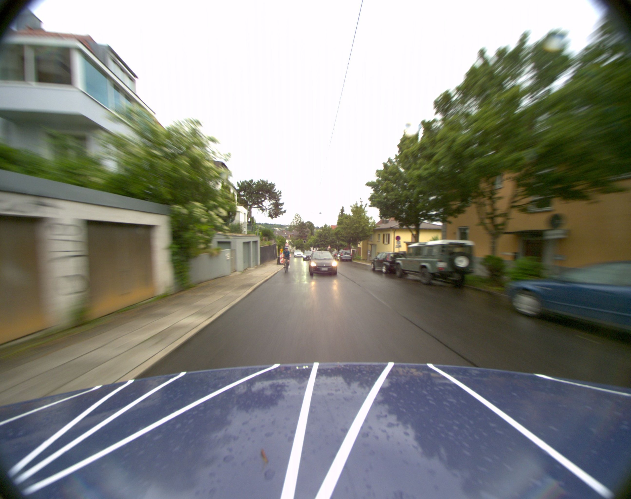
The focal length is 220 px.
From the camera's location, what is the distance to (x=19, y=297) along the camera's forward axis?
362 cm

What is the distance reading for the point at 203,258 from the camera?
9660mm

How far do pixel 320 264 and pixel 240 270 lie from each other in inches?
233

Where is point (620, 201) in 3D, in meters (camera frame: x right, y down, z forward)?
(11.25, -1.86, 8.21)

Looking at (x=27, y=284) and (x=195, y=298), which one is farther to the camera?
(x=195, y=298)

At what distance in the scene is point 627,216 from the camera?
8.02 m

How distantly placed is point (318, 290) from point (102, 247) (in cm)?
639

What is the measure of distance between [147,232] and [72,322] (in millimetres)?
2900

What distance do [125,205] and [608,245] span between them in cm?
1628

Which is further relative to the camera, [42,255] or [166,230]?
[166,230]

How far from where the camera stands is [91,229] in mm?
4820

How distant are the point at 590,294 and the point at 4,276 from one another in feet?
32.2

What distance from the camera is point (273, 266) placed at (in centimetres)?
2189

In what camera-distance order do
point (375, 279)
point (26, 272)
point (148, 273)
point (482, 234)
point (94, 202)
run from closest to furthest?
point (26, 272) → point (94, 202) → point (148, 273) → point (375, 279) → point (482, 234)

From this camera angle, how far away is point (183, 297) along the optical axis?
760cm

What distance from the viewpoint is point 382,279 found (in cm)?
1247

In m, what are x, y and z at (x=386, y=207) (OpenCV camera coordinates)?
(5.05, -3.19, 16.08)

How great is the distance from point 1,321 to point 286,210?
1491 inches

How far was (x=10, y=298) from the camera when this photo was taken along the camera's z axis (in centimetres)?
350

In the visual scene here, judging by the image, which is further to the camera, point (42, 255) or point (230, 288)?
point (230, 288)

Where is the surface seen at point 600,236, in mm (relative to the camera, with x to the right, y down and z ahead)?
(11200, -617, 8739)

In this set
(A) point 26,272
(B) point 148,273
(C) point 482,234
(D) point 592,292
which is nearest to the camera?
(A) point 26,272

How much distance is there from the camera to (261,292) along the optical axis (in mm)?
8754
